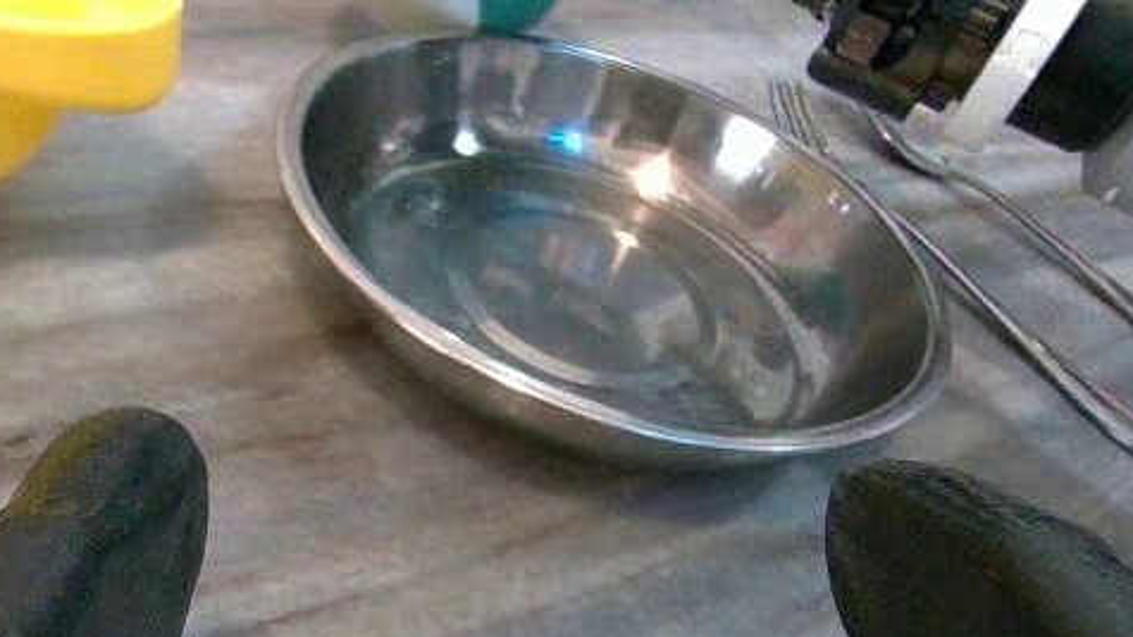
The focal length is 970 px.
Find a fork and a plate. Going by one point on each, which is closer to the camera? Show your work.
Fork: at (1041, 351), depth ≈ 29.0 cm
Plate: at (616, 242), depth ≈ 26.2 cm
Compare the depths: 26.2 < 29.0
Answer: plate
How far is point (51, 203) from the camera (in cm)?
22.2
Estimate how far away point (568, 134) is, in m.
0.275
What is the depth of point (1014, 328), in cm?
29.5
